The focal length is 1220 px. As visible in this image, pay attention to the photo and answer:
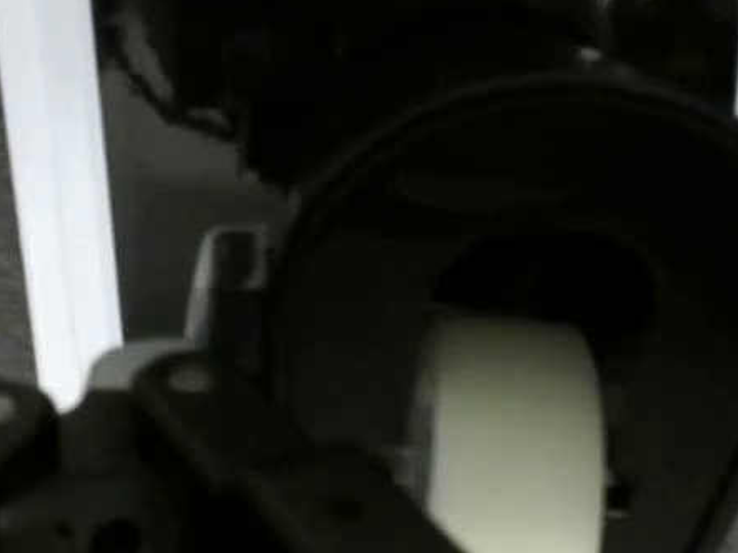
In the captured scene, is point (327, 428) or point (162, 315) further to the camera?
point (162, 315)

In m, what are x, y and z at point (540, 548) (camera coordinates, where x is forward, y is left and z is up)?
(0.149, -0.020, -0.032)

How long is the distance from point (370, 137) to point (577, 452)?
0.05 m

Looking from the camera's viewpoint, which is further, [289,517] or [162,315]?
[162,315]

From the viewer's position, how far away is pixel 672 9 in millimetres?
198

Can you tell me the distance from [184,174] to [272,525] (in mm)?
123

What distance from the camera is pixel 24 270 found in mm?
230

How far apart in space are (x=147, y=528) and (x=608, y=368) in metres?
0.06

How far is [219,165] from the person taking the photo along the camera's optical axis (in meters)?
0.21

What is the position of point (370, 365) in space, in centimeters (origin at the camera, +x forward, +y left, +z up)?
(15.1, 0.0, -1.1)

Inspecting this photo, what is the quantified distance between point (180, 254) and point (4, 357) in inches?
1.93

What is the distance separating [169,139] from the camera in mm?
207

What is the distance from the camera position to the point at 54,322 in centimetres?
22.5

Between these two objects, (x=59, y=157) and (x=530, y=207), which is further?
(x=59, y=157)

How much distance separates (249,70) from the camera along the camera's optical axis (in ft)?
0.66

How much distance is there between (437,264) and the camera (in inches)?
5.73

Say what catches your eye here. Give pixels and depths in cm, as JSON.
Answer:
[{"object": "smooth pale roll", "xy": [523, 435], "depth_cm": 14.9}]

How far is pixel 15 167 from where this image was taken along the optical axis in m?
0.21
